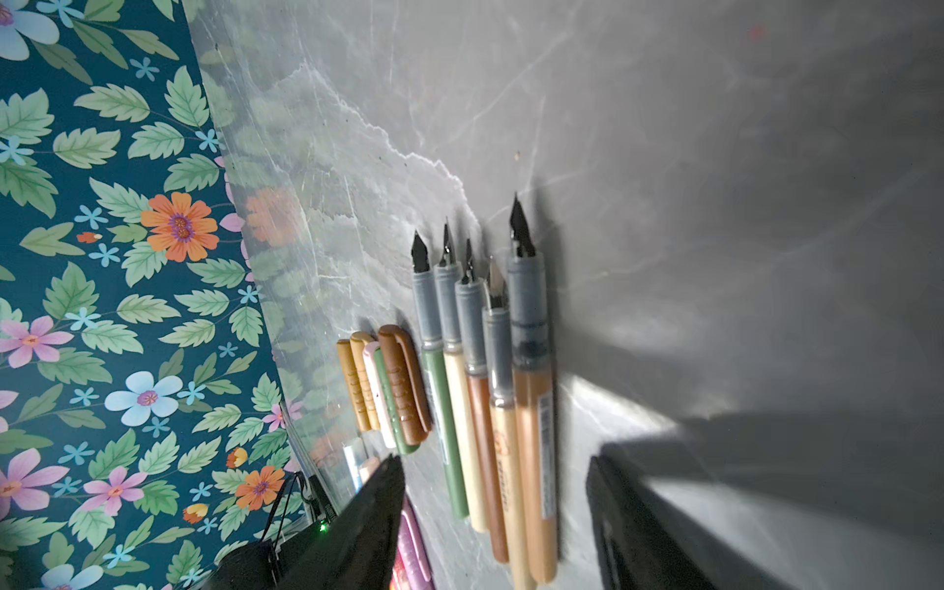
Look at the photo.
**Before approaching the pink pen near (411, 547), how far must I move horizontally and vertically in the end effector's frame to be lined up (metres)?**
In the tool frame, pointing the fingers straight at the pink pen near (411, 547) calls for a shift of 0.053 m left and 0.164 m down.

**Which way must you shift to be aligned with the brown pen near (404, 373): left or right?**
From what I can see, left.

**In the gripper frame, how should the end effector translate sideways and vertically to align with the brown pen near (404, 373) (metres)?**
It's 0.042 m left and 0.027 m down in the gripper's frame.

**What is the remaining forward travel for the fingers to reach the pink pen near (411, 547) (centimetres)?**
Approx. 6.5 cm.

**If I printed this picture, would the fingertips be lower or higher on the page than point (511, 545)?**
In the picture, the fingertips appear higher than point (511, 545).

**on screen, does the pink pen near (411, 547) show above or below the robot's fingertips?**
The pink pen near (411, 547) appears below the robot's fingertips in the picture.

